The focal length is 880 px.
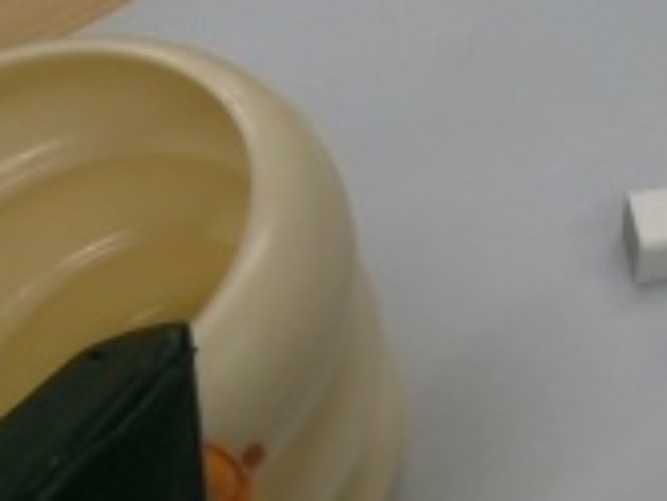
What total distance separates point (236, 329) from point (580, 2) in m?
0.22

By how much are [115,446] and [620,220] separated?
7.91 inches

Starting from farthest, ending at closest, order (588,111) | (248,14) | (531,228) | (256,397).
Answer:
1. (248,14)
2. (588,111)
3. (531,228)
4. (256,397)

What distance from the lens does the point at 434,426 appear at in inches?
8.77

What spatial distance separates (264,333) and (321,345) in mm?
11

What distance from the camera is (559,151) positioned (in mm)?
267

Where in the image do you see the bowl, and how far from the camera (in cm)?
(42, 272), 20.1 cm

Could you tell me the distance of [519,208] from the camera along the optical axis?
0.845 ft

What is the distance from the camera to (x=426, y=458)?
218mm

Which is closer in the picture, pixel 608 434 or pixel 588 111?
pixel 608 434

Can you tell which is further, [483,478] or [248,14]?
[248,14]

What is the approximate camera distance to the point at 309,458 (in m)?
0.15

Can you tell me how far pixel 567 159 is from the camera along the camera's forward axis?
0.867ft

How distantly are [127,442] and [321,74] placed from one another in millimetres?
237

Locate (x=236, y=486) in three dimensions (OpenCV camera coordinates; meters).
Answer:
(-0.014, 0.036, 0.134)

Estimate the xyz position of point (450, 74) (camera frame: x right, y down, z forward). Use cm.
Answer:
(4.0, -5.8, 29.4)

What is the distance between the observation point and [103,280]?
20.4cm

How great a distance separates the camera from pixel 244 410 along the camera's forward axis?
5.24 inches
